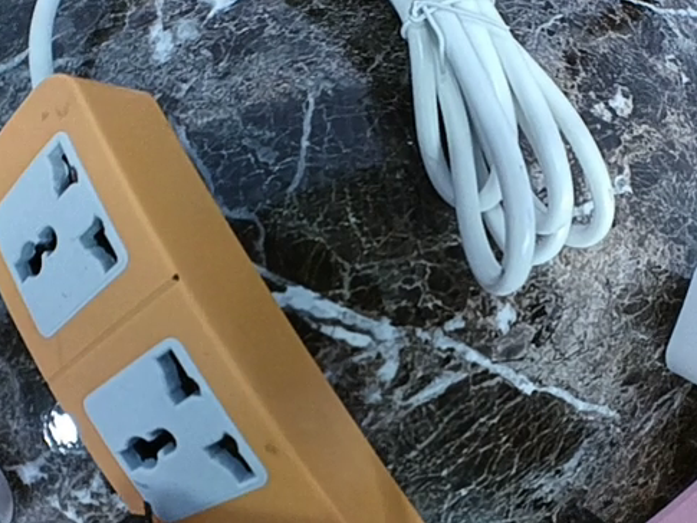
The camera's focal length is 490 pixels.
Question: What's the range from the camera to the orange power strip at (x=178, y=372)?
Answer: Depth: 0.089 metres.

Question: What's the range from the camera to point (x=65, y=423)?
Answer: Depth: 0.121 metres.

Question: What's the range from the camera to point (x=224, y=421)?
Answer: Depth: 0.085 metres.

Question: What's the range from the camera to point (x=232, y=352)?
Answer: Depth: 0.085 metres.

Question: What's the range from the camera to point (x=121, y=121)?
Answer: Depth: 0.094 metres.

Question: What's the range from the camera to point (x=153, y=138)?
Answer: Depth: 0.102 metres.

